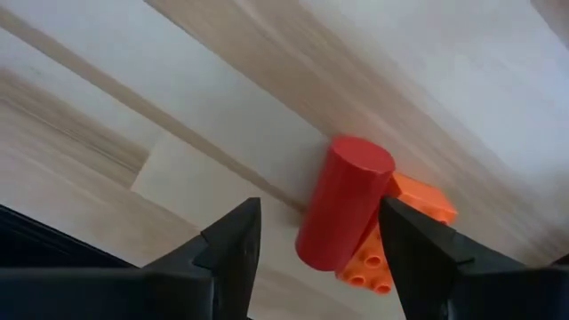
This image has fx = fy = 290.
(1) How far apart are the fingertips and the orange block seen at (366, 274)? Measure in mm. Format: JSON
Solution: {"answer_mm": 63}
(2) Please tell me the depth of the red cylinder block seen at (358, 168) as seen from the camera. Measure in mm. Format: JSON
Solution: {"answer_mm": 116}
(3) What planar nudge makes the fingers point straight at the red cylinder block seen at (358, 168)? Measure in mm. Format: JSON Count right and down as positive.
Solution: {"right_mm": 17, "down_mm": -12}
